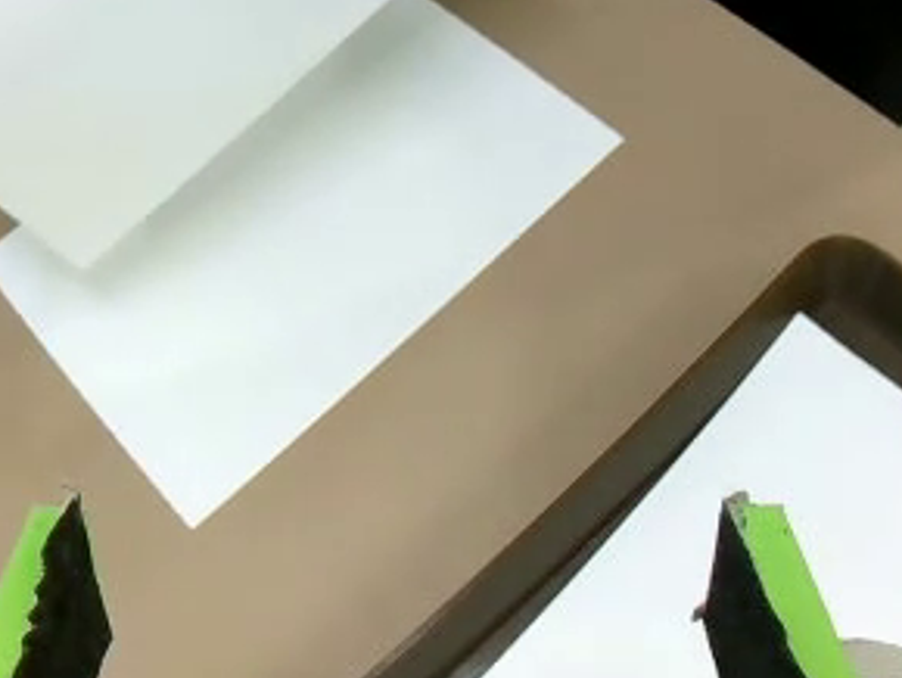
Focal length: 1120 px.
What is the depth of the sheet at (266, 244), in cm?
60.6
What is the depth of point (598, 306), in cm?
53.5
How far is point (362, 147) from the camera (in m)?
0.603
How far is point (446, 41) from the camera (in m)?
0.633
